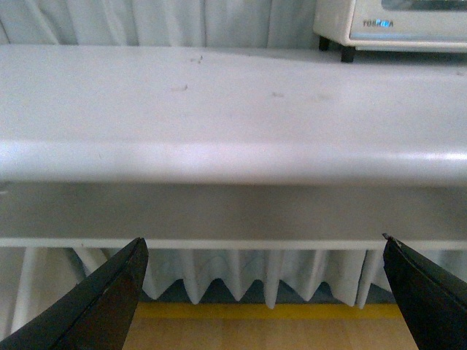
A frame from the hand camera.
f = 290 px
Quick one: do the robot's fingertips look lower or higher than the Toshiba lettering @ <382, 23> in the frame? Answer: lower
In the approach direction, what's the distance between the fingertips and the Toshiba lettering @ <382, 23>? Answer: approximately 14.5 in
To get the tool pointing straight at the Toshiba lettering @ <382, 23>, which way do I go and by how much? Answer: right by 7.7 in, up by 2.2 in
